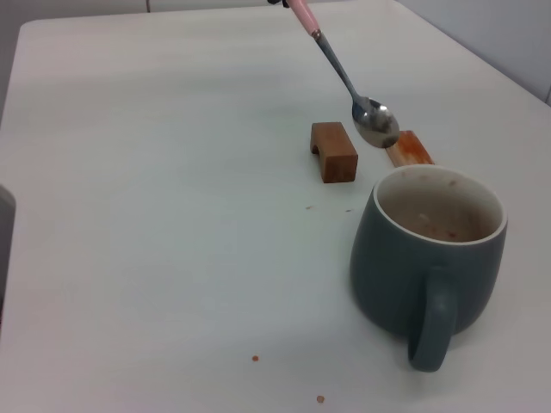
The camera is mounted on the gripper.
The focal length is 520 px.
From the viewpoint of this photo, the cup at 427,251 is 11.6in away.
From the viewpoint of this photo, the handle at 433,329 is 11.3in away.
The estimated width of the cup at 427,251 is 3.5in.
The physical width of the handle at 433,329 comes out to 0.8in.
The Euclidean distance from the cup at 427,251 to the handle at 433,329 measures 1.7in.
